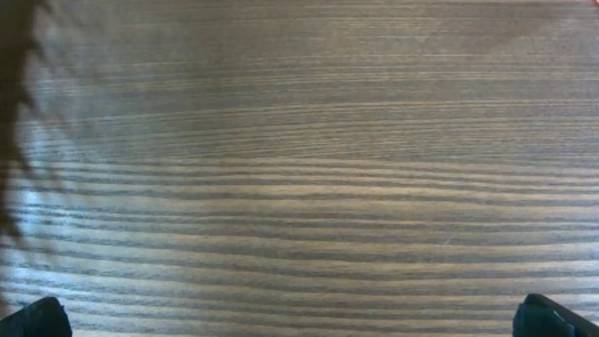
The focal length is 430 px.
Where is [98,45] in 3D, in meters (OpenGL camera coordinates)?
(-0.123, 0.075, -0.262)

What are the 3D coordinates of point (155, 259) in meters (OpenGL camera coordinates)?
(-0.070, -0.044, -0.208)

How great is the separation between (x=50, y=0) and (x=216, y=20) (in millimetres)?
110

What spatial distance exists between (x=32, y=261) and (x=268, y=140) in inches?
5.14

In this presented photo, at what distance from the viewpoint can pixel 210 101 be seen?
9.76 inches

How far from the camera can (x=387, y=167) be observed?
235 millimetres

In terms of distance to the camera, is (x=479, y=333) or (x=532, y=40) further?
(x=532, y=40)

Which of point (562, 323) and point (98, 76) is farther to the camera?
point (98, 76)

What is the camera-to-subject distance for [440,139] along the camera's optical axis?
24.4 centimetres

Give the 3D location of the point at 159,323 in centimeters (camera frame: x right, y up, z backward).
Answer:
(-6.4, -7.0, -19.6)

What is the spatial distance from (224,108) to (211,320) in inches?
4.52

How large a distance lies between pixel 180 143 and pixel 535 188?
0.194 m

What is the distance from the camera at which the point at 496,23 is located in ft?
0.934

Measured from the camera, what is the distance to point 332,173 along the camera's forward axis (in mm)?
232

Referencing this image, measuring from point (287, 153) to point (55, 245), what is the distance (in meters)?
0.124

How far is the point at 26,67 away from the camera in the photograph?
252 mm

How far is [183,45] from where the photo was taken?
265mm

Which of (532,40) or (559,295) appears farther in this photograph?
(532,40)

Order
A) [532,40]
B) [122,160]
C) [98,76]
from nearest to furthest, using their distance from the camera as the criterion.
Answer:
[122,160]
[98,76]
[532,40]

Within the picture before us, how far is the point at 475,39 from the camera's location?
278mm

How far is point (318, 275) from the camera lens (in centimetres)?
20.9

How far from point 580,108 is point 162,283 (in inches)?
10.06

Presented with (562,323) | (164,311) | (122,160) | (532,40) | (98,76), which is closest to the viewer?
(562,323)
